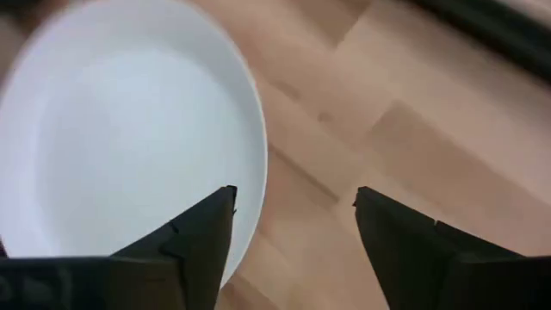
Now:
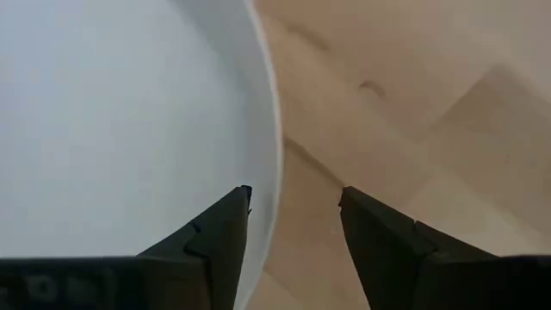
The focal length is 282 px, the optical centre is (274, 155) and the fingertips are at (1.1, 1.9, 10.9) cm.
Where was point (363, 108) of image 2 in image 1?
[321, 128]
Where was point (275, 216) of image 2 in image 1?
[262, 204]
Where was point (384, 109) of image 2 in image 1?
[334, 129]
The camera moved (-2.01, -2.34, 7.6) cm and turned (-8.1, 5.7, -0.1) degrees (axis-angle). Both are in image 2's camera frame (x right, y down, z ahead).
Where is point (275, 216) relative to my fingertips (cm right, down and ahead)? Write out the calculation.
Match in image 1: (262, 204)
Lens distortion: small
Without the rotation = (262, 204) rotated by (8.1, -5.7, 0.1) degrees = (234, 164)
Parallax in y = 164 - 216 = -52 px
Pixels from centre = 164 - 155 = 9 px
Depth = (focal length · move down - pixels from centre · move ahead) / parallax = (282 · (-2.34) - 9 · 7.6) / (-52) = (-659.88 - 68.4) / (-52) = -728.28 / (-52) = 14.0 cm
Right of the camera = (x - centre x) · depth / focal length = (275 - 274) · 14.0 / 282 = 0.0 cm
Down from the camera = (y - centre y) · depth / focal length = (216 - 155) · 14.0 / 282 = 3.0 cm
Offset = (right, down, depth) - fingertips = (0.0, 3.0, 14.0) - (1.1, 1.9, 10.9) = (-1.1, 1.1, 3.1) cm
Is that point where the fingertips would close? no
